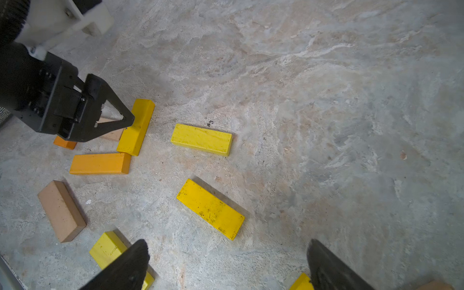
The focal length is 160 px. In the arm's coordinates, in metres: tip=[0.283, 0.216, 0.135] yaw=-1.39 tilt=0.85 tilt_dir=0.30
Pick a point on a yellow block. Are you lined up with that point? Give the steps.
Yellow block: pixel (216, 213)
Spot straight below the gripper: (238, 234)
Error right in the picture: about -0.027 m
Error up in the picture: about 0.023 m
Picture right, in the arm's axes = (cos(yaw), sin(yaw)) = (cos(-1.39), sin(-1.39)) = (0.180, -0.984)
Picture up, in the arm's axes = (-sin(yaw), cos(yaw)) = (0.984, 0.180)
Move = error right * picture right + error up * picture up = -0.027 * (0.180, -0.984) + 0.023 * (0.984, 0.180) = (0.018, 0.031) m
Target = tip + move = (0.283, 0.216) + (0.018, 0.031) = (0.301, 0.247) m
Distance to move = sqrt(0.018^2 + 0.031^2) = 0.036 m
Lined up (within 0.02 m)? 0.036 >= 0.02, so no
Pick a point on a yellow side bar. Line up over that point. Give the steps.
Yellow side bar: pixel (131, 141)
Spot straight below the gripper: (238, 234)
Error right in the picture: about -0.169 m
Error up in the picture: about 0.125 m
Picture right, in the arm's axes = (cos(yaw), sin(yaw)) = (cos(-1.39), sin(-1.39)) = (0.180, -0.984)
Picture up, in the arm's axes = (-sin(yaw), cos(yaw)) = (0.984, 0.180)
Move = error right * picture right + error up * picture up = -0.169 * (0.180, -0.984) + 0.125 * (0.984, 0.180) = (0.093, 0.189) m
Target = tip + move = (0.283, 0.216) + (0.093, 0.189) = (0.376, 0.405) m
Distance to move = sqrt(0.093^2 + 0.189^2) = 0.211 m
Lined up before the move (within 0.02 m)? 0.211 >= 0.02, so no
